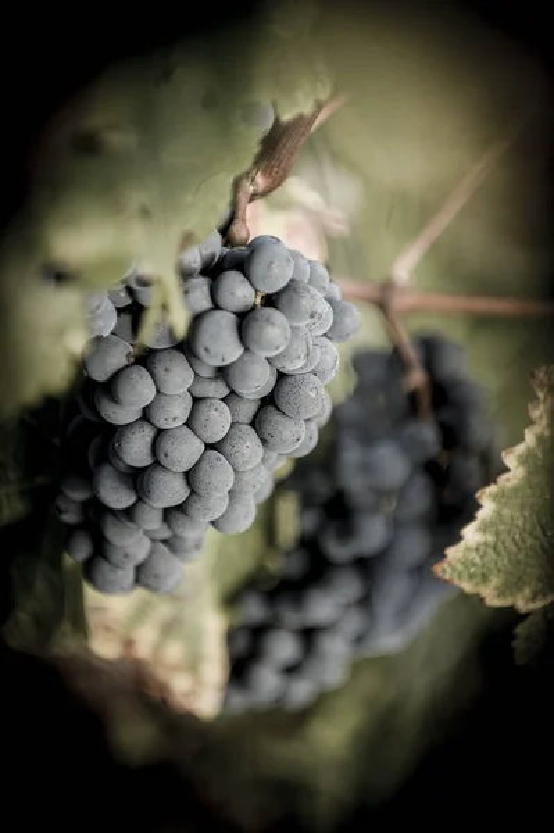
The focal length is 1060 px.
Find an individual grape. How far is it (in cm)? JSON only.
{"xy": [300, 304], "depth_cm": 26.9}
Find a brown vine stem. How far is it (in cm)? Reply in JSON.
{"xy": [453, 206], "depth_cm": 39.3}
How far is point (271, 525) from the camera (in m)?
0.393
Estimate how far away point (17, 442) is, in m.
0.335
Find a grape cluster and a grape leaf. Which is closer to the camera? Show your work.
Grape cluster: pixel (365, 531), depth ≈ 37.4 cm
Grape leaf: pixel (167, 640), depth ≈ 42.0 cm
Compare the depths: 37.4 < 42.0
Answer: grape cluster
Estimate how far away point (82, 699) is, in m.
0.494
